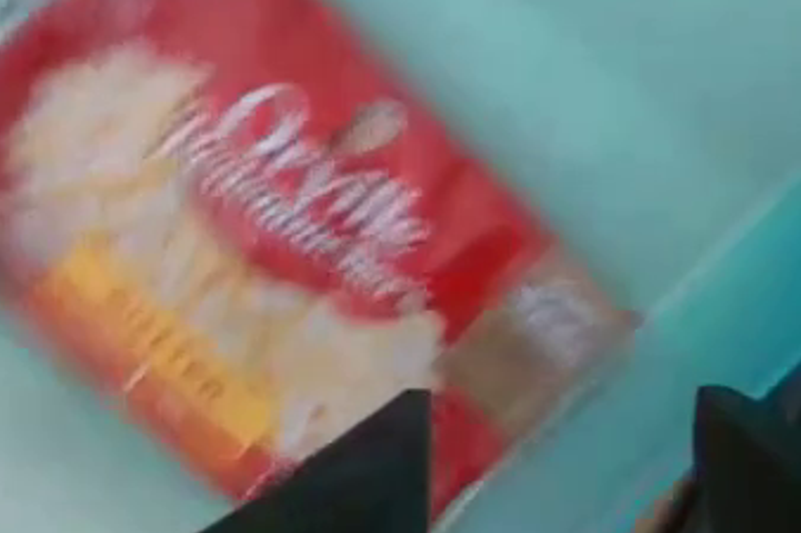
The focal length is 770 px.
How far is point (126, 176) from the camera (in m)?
0.19
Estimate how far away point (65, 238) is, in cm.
19.2
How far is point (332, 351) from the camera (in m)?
0.20
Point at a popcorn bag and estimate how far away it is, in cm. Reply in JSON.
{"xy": [228, 214], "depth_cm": 19.0}
